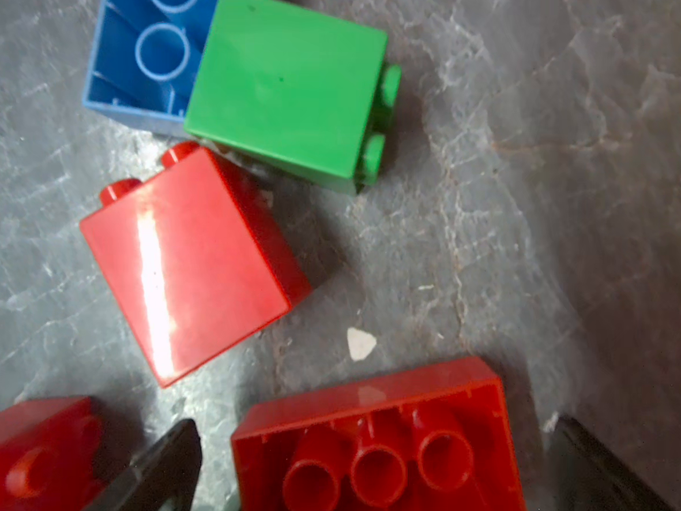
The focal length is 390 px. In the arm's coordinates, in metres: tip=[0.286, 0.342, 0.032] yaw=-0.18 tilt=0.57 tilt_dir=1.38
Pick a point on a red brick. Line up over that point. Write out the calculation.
Red brick: pixel (377, 491)
Spot straight below the gripper: (363, 444)
Error right in the image ≈ 0.004 m
Error up in the image ≈ -0.008 m
Image right, in the arm's axes = (cos(yaw), sin(yaw)) = (cos(-0.18), sin(-0.18)) = (0.984, -0.179)
Image up, in the arm's axes = (-sin(yaw), cos(yaw)) = (0.179, 0.984)
Move = error right × image right + error up × image up = 0.004 × (0.984, -0.179) + (-0.008) × (0.179, 0.984) = (0.003, -0.009) m
Target = tip + move = (0.286, 0.342) + (0.003, -0.009) = (0.289, 0.333) m
Length of the move = √(0.003² + (-0.009)²) = 0.009 m
Lined up already (within 0.02 m)? 0.009 < 0.02, so yes
